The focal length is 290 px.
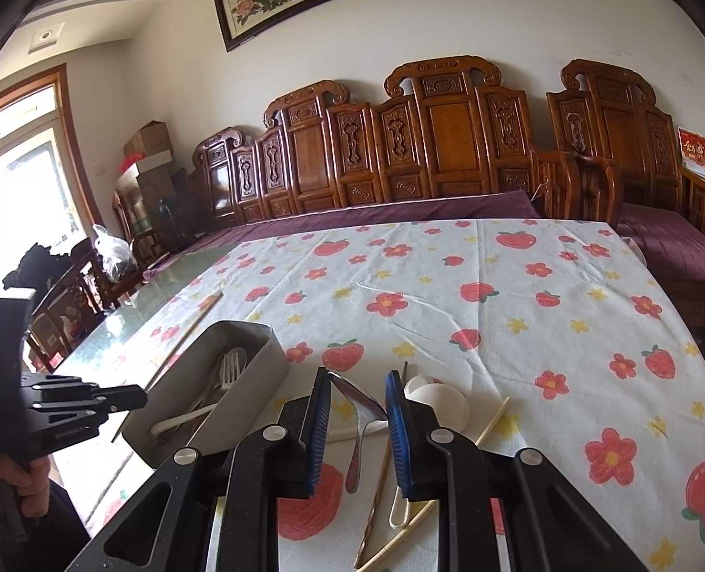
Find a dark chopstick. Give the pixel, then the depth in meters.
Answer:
(376, 500), 0.178 meters

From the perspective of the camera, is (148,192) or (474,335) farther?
(148,192)

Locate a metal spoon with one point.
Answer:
[360, 409]

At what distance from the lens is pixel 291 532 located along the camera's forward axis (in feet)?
0.537

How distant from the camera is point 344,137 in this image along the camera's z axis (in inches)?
50.52

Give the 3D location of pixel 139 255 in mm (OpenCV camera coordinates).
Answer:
(-1331, -216, 1486)

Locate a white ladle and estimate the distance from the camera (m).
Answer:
(443, 402), 0.222 m

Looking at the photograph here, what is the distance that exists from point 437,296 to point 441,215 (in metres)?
0.667

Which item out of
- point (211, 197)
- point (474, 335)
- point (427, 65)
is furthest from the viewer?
point (211, 197)

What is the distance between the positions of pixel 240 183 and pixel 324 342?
158.8 centimetres

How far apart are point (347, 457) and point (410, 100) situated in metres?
1.335

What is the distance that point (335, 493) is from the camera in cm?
19.0

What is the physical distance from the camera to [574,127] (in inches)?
32.49

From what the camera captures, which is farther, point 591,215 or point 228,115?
point 228,115

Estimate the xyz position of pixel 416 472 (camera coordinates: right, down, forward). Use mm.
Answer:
(17, 48, 64)

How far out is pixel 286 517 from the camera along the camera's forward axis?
17.6 cm

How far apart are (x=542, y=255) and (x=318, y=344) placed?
381mm

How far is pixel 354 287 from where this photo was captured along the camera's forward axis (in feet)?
1.524

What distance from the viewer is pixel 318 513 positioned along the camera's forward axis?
17.6cm

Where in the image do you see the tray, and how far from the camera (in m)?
[245, 381], 0.266 m

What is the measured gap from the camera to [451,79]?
98.0 cm
